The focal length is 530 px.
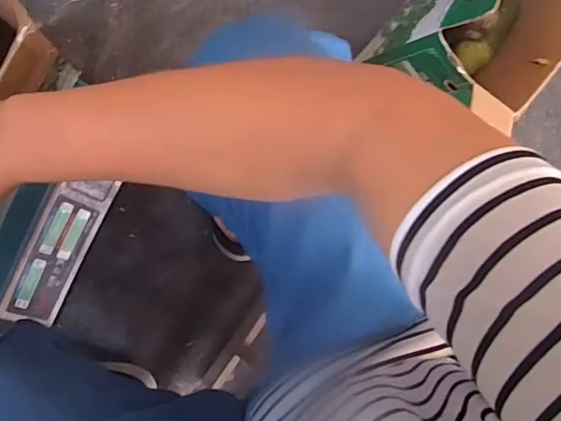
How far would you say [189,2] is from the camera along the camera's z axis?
72.4cm

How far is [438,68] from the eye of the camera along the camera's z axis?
0.58 metres

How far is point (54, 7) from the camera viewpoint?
2.248 ft

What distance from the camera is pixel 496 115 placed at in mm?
553

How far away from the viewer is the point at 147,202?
0.73m

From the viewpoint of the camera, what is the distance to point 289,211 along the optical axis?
349mm

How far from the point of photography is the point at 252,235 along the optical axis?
39.1 centimetres

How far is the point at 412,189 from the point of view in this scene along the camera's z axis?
232mm
